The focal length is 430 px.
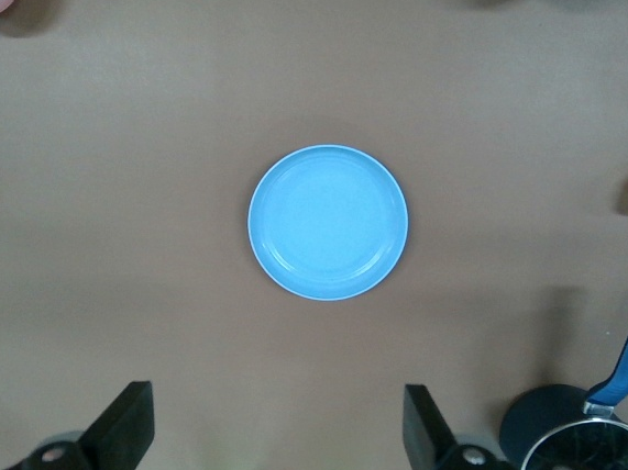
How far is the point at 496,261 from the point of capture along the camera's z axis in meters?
0.555

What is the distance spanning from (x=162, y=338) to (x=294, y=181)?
0.950ft

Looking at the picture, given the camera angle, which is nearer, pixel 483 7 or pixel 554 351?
pixel 483 7

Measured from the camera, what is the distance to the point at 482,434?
61.6 centimetres

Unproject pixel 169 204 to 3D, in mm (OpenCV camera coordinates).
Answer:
(-186, -39, 547)

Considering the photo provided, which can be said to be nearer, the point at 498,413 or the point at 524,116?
the point at 524,116

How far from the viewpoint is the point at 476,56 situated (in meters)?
0.497

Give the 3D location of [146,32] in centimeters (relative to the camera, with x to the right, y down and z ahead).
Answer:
(-19.7, -23.9, 49.9)

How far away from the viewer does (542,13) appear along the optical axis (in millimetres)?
485

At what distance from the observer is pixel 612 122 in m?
0.511

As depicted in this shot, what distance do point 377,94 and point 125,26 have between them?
0.308 meters

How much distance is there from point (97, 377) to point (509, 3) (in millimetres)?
724

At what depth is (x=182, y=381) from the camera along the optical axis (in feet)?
1.991

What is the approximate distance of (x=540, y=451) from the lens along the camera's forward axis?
0.553 metres

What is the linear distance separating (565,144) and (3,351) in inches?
31.84

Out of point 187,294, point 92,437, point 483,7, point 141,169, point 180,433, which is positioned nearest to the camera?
point 92,437

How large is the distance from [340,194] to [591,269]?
34.4 centimetres

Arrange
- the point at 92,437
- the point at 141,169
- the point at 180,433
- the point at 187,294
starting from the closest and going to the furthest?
the point at 92,437
the point at 141,169
the point at 187,294
the point at 180,433

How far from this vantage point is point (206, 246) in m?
0.559

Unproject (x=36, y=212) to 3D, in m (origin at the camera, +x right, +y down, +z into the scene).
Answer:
(-0.365, -0.030, 0.553)

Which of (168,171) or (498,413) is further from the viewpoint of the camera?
(498,413)

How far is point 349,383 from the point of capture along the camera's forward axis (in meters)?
0.601

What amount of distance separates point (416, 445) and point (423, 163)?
1.445ft
